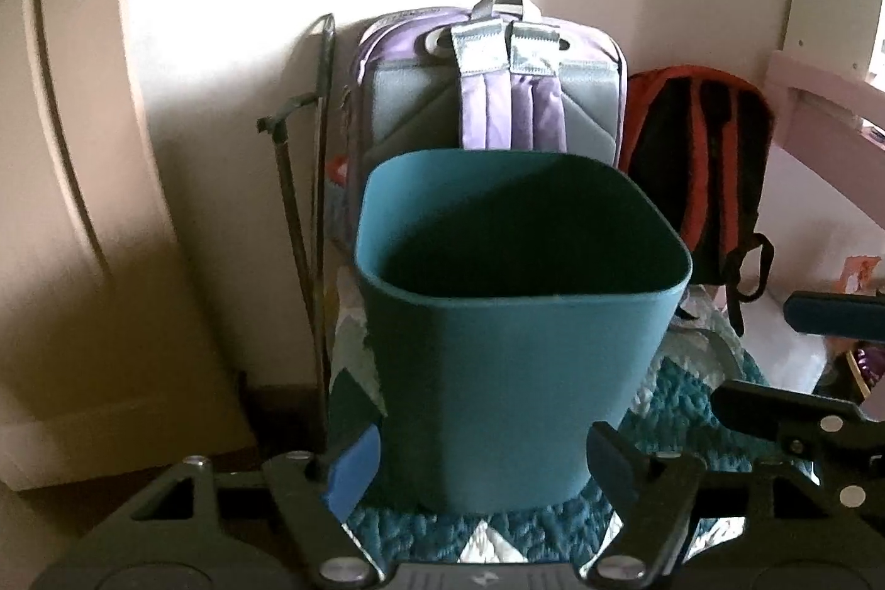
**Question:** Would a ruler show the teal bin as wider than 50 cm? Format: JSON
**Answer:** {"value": false}

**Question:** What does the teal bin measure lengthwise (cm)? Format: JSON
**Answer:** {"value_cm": 34.5}

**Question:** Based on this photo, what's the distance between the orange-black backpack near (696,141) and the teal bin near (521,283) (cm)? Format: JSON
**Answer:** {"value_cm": 36.0}

